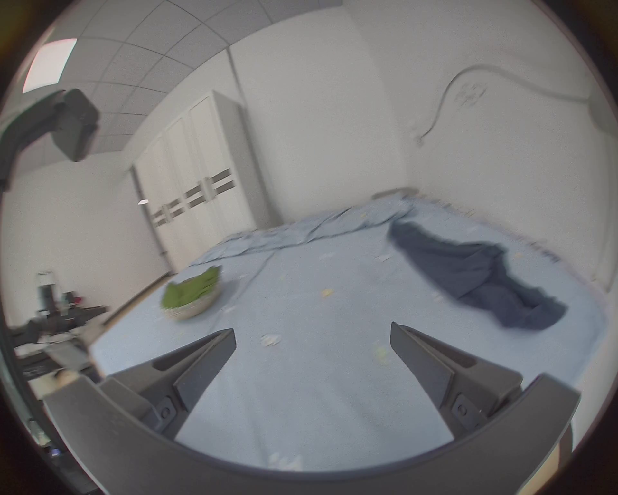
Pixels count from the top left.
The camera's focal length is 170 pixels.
The z-distance from the camera to pixel (379, 347) is 0.264 meters.
The Euclidean distance from pixel (201, 233) to pixel (400, 337) measures 2.096 meters.
Seen from the camera, pixel (238, 216) lies at a depth of 1.565 meters.
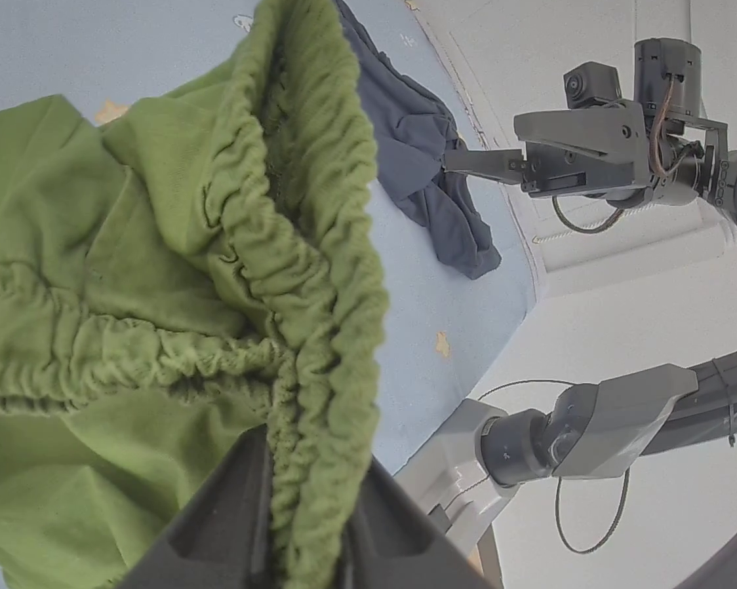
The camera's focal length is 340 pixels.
The z-distance from the camera to pixel (427, 228) is 0.486 meters.
The Euclidean distance from pixel (507, 266) to pixel (395, 75) measures 0.400 meters.
Seen from the camera, pixel (411, 113) lies at a depth of 0.489 meters.
